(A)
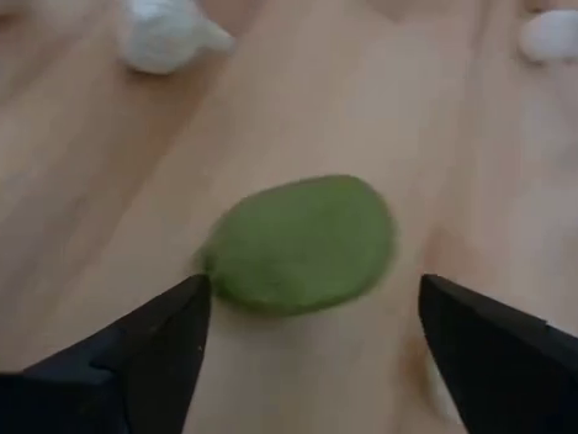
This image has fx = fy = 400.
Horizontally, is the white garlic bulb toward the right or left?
left

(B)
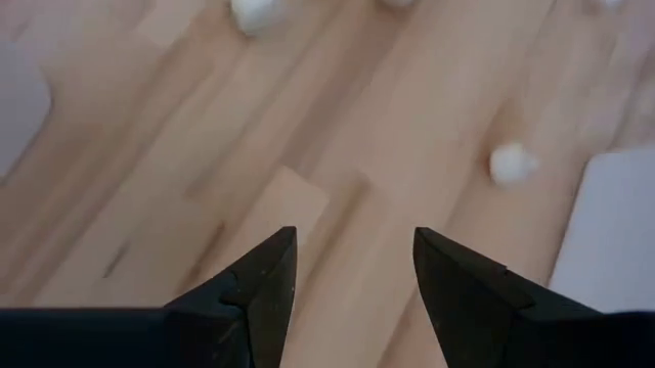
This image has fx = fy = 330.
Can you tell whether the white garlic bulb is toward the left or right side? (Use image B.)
right

